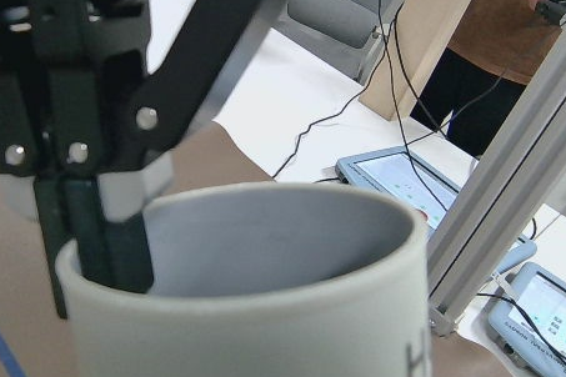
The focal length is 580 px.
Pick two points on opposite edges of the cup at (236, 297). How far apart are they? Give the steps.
Actual size ≈ 8.5 cm
Opposite edges: (65, 297), (426, 297)
Size in pixels = 426 - 65 = 361 px
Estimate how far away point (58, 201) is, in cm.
15.3
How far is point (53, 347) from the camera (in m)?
0.456
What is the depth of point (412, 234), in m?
0.141
